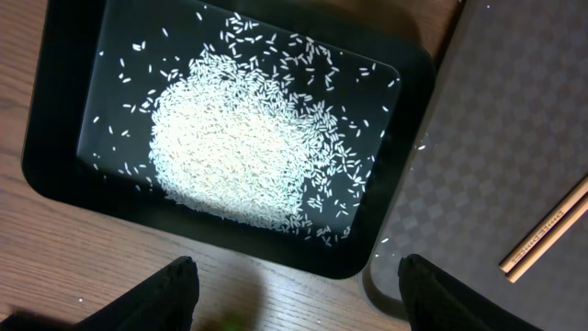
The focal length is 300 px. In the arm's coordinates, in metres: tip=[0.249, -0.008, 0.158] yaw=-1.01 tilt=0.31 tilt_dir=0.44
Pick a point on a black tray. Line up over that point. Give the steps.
Black tray: pixel (60, 176)
Going straight down, the gripper lands at: (287, 176)
Offset right in the image ≈ -0.186 m
Offset up in the image ≈ 0.003 m
Image right, in the arm's axes = (cos(yaw), sin(yaw)) = (cos(-1.01), sin(-1.01)) = (0.532, -0.847)
Image up, in the arm's axes = (-sin(yaw), cos(yaw)) = (0.847, 0.532)
Move = offset right * image right + offset up * image up = -0.186 * (0.532, -0.847) + 0.003 * (0.847, 0.532) = (-0.096, 0.159) m
New position = tip + move = (0.249, -0.008) + (-0.096, 0.159) = (0.153, 0.151) m
Distance to move = sqrt((-0.096)^2 + 0.159^2) = 0.186 m
Lined up already (within 0.02 m)? 0.186 >= 0.02, so no
